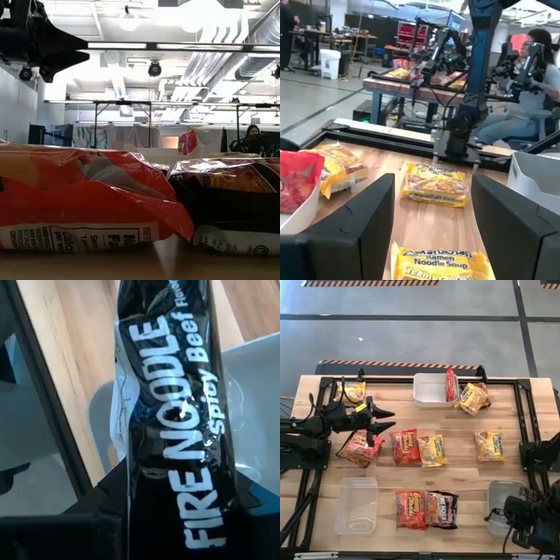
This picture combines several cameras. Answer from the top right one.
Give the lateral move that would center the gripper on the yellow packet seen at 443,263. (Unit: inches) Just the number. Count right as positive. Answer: 1.1
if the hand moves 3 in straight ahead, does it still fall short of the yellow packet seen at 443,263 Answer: Yes
